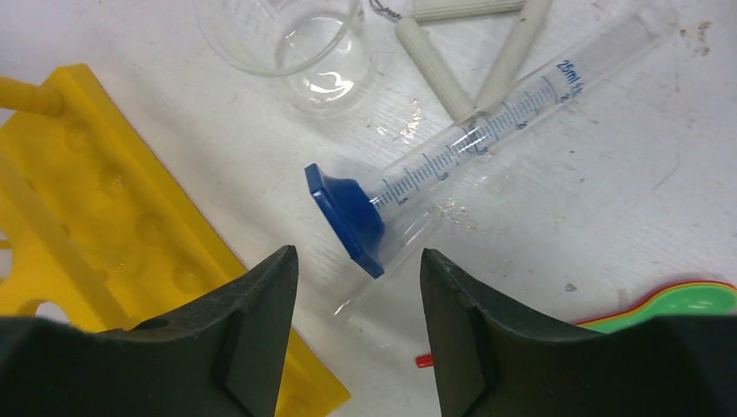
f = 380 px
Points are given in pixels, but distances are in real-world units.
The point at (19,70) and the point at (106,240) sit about 12cm from each other.
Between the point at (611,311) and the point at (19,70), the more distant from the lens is the point at (19,70).
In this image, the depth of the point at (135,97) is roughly 21cm.
